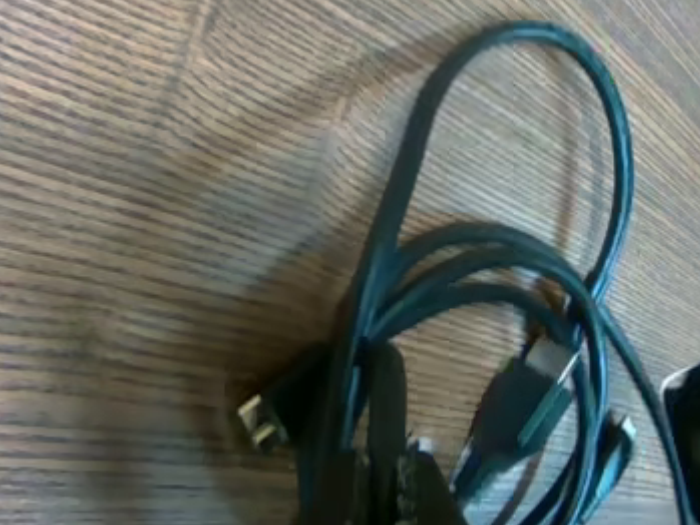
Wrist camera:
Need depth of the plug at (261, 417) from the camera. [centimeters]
Estimated at 14.1 centimeters.
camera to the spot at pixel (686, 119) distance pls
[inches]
9.7 inches.
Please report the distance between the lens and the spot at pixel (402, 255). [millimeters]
Its depth is about 163 millimeters.
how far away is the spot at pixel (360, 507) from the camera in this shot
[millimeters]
Somewhere near 75 millimeters.
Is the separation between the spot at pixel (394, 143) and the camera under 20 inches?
yes
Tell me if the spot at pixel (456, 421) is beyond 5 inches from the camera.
yes
